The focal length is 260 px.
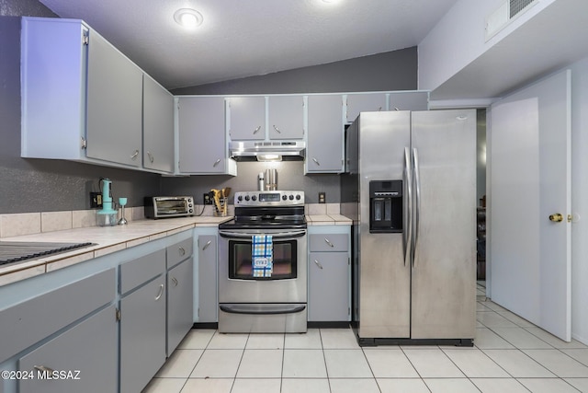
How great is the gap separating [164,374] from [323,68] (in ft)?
10.2

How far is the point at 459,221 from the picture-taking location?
6.39 ft

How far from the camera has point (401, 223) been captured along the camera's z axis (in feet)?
6.52

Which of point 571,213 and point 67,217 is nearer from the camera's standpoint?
point 67,217

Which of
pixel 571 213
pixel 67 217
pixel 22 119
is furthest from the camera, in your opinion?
pixel 571 213

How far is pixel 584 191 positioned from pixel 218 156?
122 inches

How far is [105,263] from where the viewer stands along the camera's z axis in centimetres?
115

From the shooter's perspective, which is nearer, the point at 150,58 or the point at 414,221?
the point at 414,221

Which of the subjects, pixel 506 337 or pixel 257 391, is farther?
pixel 506 337

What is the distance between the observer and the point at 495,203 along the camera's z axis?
8.78 feet

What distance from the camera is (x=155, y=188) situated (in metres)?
2.82

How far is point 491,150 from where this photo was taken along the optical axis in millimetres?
2732

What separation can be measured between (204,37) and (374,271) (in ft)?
7.61

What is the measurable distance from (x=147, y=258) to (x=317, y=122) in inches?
74.6

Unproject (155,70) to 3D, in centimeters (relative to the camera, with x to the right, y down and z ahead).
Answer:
(-135, -123, 250)

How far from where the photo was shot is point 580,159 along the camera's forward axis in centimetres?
199

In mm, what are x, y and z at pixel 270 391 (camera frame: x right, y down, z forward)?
(-141, 1170, 1535)

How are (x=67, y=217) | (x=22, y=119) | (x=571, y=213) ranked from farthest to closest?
(x=571, y=213) > (x=67, y=217) > (x=22, y=119)

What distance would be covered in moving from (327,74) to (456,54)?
1.24 meters

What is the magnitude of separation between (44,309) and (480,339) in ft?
9.11

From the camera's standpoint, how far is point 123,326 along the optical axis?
4.10 feet

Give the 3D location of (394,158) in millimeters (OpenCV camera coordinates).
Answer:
(778, -291, 1977)

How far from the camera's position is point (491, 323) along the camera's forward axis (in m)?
2.33
